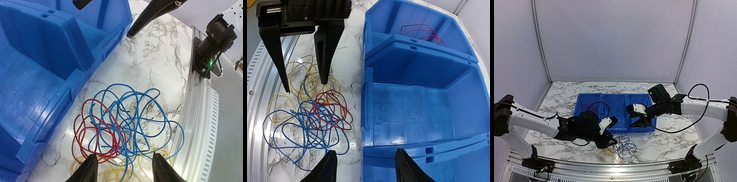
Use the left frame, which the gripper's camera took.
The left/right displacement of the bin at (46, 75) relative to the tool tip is 13 cm to the left.
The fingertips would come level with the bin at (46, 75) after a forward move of 12 cm.
